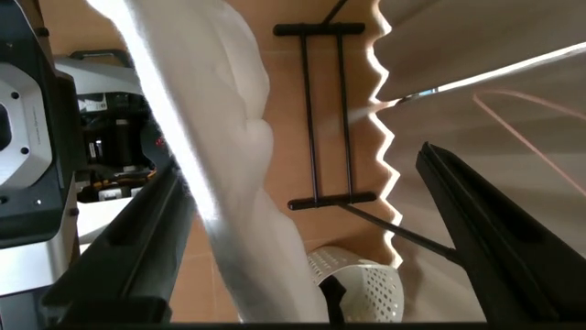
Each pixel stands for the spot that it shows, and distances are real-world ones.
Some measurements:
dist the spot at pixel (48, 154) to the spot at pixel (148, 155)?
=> 0.707 meters
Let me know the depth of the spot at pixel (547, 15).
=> 0.637 meters
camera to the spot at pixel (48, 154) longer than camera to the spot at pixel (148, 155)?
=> no
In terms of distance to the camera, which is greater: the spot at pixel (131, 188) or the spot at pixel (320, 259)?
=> the spot at pixel (320, 259)
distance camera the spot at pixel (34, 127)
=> 0.297 meters
